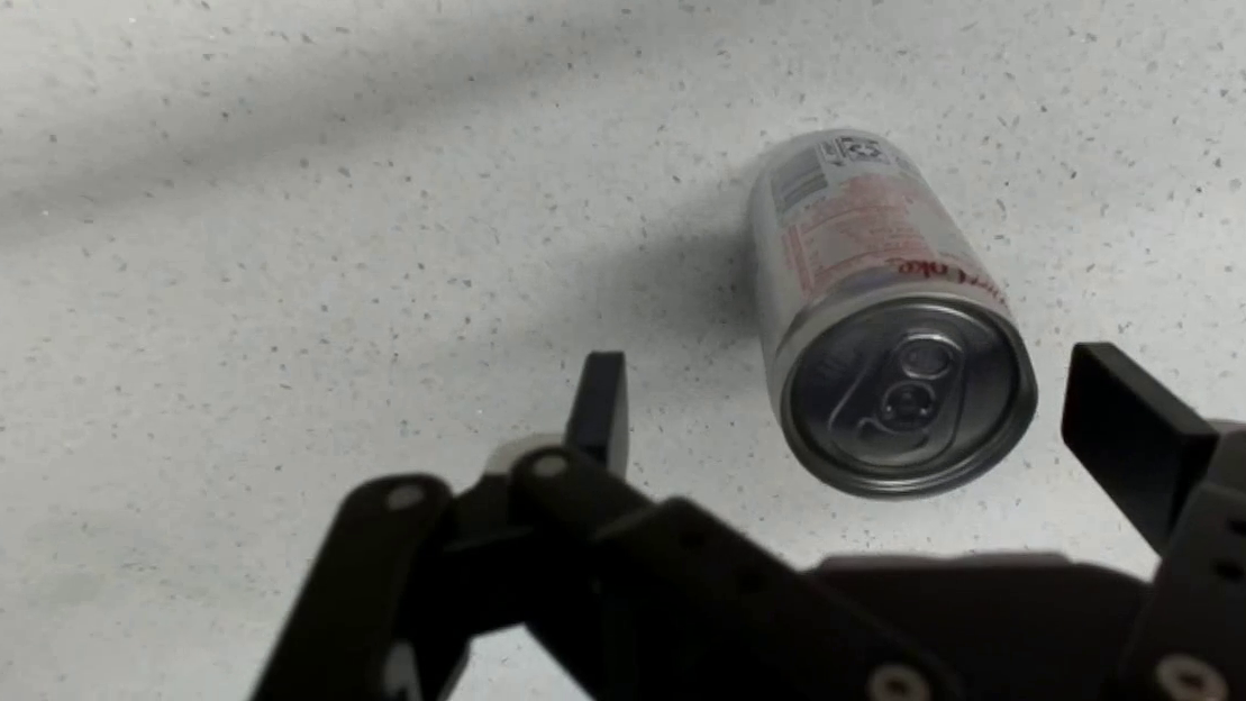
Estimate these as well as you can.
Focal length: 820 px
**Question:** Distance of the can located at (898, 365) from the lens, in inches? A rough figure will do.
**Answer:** 7

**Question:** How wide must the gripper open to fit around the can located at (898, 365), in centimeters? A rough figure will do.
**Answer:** 5

